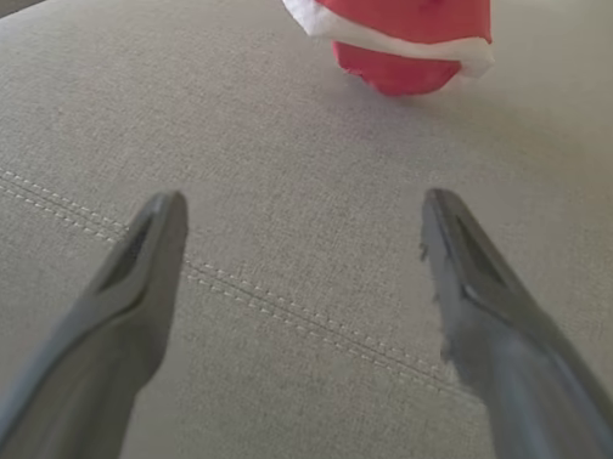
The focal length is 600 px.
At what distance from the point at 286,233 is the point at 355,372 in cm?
7.5

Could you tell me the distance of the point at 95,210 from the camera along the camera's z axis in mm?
315

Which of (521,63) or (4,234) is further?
(521,63)

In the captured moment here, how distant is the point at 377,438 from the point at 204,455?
0.097 m

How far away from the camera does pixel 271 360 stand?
0.296m

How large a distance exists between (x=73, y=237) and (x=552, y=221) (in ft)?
0.863

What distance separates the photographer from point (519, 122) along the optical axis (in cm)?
40.8

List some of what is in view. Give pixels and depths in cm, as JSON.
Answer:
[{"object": "seat", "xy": [225, 118], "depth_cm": 35.3}]

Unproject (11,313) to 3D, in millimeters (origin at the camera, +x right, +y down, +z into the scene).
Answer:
(-161, 45, 338)

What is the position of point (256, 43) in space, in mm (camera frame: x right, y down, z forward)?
(-37, -134, 414)

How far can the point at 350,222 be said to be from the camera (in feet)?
1.042

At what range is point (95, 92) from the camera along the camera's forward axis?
0.355 metres

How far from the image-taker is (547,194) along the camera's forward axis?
1.176 feet

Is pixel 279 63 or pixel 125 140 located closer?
pixel 125 140

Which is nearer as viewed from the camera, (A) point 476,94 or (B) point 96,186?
(B) point 96,186

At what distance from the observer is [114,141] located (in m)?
0.334

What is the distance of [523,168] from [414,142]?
0.235ft

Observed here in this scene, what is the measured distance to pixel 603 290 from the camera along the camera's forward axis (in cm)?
31.9
